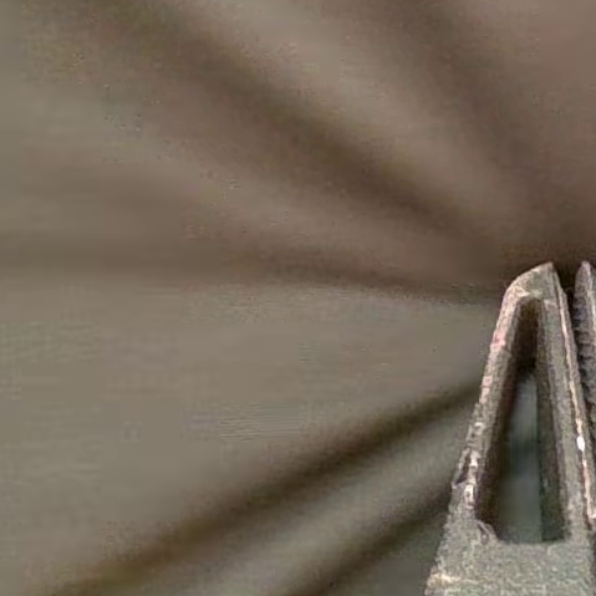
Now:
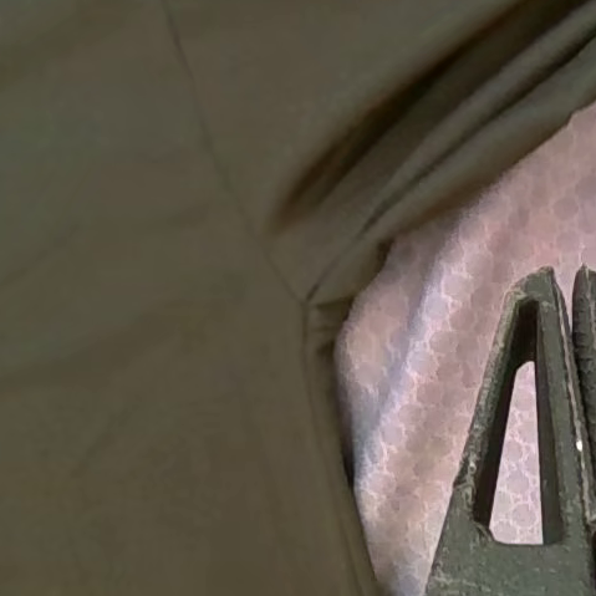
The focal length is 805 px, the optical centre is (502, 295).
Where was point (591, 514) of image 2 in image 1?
on the gripper
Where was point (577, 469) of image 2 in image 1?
on the gripper
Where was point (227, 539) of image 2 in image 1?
out of view
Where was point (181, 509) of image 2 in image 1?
out of view
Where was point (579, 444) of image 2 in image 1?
on the gripper
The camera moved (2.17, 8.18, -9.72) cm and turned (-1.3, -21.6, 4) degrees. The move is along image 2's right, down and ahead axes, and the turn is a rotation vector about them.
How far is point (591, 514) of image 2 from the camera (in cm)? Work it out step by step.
Match in image 1: it moves with the camera, so can't triangulate
Depth by eye ~ 8.5 cm
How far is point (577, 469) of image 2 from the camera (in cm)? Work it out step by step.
Match in image 1: it moves with the camera, so can't triangulate
Depth by eye ~ 9.0 cm
